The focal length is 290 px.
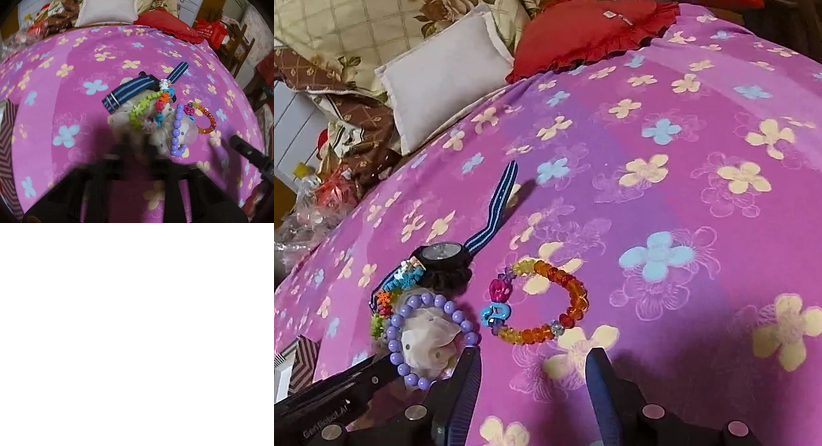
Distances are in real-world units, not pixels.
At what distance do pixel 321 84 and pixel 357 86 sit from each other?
0.139 meters

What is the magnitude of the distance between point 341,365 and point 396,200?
0.914 feet

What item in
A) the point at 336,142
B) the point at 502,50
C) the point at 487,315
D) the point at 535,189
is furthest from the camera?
the point at 336,142

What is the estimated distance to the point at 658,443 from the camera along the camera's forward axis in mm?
53

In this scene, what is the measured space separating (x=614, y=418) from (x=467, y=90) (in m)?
0.818

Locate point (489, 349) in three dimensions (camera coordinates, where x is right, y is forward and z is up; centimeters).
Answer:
(-4.0, 18.2, -8.5)

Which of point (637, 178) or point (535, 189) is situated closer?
point (637, 178)

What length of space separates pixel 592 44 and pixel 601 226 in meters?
0.435

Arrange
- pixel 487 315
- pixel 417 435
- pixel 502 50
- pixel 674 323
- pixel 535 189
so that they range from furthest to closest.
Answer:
pixel 502 50, pixel 535 189, pixel 487 315, pixel 674 323, pixel 417 435

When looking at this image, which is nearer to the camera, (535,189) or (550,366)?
(550,366)

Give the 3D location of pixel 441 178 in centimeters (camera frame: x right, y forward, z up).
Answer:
(-15.9, 42.1, 7.1)

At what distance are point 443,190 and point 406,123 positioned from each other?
54.9 centimetres

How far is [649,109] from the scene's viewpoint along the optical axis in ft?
0.940

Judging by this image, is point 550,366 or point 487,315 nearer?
point 550,366

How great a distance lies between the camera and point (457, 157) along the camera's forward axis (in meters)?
0.436

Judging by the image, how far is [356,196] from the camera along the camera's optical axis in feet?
2.701

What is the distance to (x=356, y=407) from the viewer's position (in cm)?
11.1

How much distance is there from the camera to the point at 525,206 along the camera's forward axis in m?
0.268

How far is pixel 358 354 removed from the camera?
0.826ft

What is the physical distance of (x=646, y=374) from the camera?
0.418ft

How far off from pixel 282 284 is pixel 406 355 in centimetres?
96.4

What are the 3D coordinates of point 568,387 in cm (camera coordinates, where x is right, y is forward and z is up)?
(1.2, 14.1, -8.8)

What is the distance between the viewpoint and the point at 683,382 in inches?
4.56
